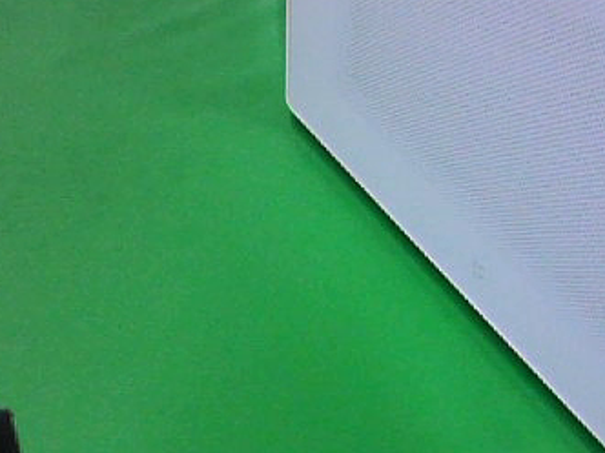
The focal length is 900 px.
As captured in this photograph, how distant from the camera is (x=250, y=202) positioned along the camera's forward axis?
0.482 m

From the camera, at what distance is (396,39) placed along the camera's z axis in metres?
0.379

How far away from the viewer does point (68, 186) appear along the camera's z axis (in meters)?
0.492

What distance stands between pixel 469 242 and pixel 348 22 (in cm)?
11.4

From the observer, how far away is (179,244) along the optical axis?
46.4 centimetres

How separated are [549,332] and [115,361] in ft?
0.639

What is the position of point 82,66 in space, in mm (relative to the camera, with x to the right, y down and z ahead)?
(-129, -95, 555)

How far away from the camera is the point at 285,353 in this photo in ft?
1.376

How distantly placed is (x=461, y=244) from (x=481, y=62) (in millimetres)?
98

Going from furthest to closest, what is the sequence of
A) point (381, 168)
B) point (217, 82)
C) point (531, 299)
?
point (217, 82) > point (381, 168) > point (531, 299)

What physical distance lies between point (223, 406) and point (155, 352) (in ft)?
0.144

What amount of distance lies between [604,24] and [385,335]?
0.197 m

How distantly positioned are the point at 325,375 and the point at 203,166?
14.9cm

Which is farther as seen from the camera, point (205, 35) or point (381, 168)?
point (205, 35)

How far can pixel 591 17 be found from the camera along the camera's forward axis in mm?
277

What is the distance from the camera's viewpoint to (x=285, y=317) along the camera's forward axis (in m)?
0.432

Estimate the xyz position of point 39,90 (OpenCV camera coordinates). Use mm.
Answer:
(-151, -79, 542)

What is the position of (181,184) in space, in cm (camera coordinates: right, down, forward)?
(-6.4, -2.2, 49.1)

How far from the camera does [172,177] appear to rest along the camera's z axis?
0.494 m

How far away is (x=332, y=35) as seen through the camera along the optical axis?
1.406 ft

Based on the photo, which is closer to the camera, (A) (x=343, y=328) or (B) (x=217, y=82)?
(A) (x=343, y=328)

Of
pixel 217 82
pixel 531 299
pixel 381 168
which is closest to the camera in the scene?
pixel 531 299

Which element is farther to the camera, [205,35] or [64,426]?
[205,35]
